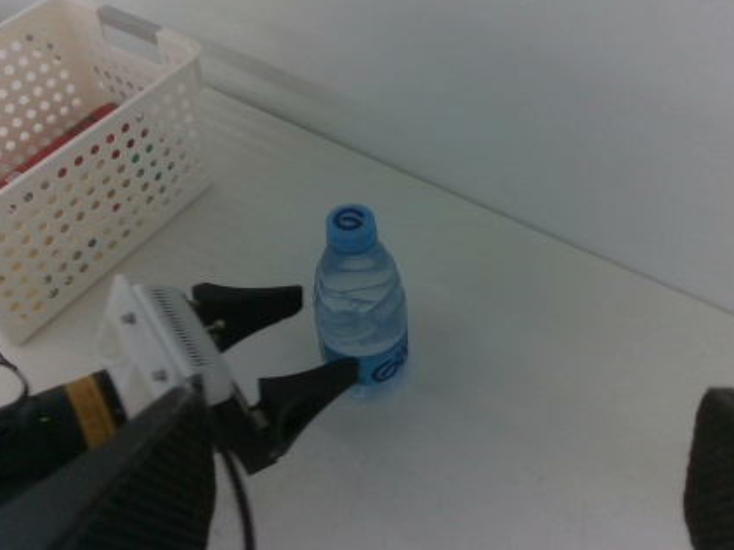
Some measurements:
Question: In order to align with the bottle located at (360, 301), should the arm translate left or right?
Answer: Left!

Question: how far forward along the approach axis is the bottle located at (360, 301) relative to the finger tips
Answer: Approx. 36.8 cm.

